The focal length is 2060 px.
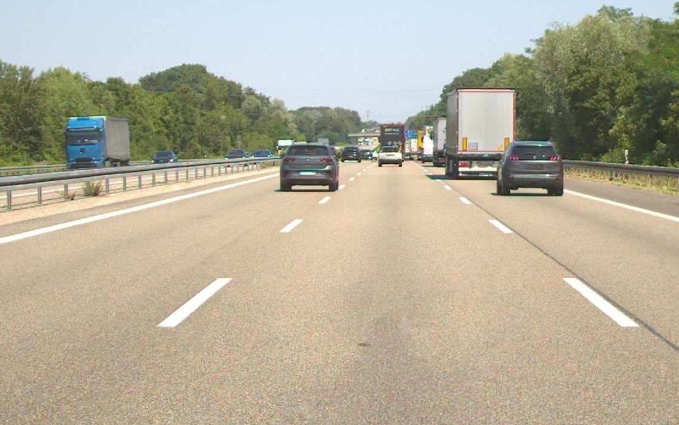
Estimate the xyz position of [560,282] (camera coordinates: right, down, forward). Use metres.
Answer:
(2.38, 0.74, 22.16)

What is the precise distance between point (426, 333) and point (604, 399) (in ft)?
13.3

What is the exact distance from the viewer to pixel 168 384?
13.0 m

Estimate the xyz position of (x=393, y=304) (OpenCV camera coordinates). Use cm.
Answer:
(50, 85, 1911)

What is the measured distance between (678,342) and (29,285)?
807cm

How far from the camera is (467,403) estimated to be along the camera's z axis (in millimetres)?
11975

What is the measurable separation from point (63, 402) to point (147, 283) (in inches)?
378

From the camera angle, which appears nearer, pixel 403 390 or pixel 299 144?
pixel 403 390

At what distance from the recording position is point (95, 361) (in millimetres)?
14148

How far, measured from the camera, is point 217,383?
12.9 meters

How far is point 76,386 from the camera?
41.7 ft

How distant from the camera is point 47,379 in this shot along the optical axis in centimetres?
1314

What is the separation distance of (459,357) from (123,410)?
137 inches

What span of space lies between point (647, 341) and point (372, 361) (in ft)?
8.35

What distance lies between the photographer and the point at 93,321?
17234 millimetres

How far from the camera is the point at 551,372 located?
44.8 ft

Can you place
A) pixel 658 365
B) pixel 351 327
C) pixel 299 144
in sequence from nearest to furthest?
pixel 658 365 → pixel 351 327 → pixel 299 144

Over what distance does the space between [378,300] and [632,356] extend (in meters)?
5.38

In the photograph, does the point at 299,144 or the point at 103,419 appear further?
the point at 299,144

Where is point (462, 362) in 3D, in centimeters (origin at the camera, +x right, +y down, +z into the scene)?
(85, 103, 1424)

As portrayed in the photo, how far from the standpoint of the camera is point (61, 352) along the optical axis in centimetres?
1472

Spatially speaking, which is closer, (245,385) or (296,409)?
(296,409)

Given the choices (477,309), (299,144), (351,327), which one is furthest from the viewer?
(299,144)
